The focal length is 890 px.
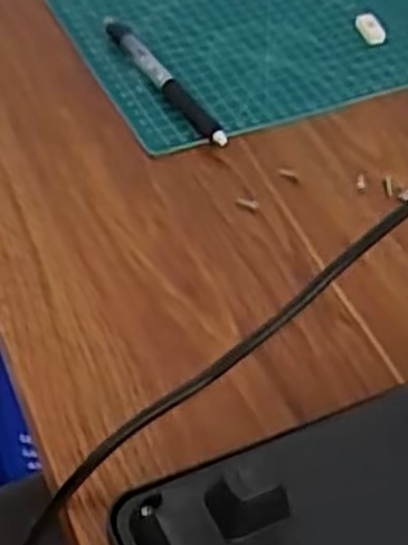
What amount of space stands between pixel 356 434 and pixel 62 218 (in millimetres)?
216

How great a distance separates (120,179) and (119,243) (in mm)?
48

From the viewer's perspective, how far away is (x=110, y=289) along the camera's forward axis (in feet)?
1.566

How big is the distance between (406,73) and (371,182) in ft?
0.397

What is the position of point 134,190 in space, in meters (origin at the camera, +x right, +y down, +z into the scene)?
(-0.040, -0.047, 0.521)

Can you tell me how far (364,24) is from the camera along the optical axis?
2.083 ft

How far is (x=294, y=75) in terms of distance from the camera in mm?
613

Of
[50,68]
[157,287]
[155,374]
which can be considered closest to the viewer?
[155,374]

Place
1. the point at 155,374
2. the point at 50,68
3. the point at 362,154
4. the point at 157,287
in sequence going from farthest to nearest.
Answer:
the point at 50,68 → the point at 362,154 → the point at 157,287 → the point at 155,374

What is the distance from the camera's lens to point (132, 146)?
1.816 feet

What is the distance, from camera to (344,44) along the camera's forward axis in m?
0.629

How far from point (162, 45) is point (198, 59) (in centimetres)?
2.6

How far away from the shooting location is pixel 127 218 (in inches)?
20.05

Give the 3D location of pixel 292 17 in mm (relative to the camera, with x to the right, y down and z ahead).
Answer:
(61, -178, 652)

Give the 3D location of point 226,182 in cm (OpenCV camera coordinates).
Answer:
(1.3, -5.2, 53.2)

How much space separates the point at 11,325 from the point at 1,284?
2.7cm

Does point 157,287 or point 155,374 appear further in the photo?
point 157,287

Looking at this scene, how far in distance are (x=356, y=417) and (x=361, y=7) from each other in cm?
36.8

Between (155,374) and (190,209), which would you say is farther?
(190,209)

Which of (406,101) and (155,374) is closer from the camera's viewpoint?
(155,374)

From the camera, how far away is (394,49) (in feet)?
2.064

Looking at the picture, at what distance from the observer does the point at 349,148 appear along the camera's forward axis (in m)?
0.550

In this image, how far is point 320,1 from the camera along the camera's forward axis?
0.665 meters
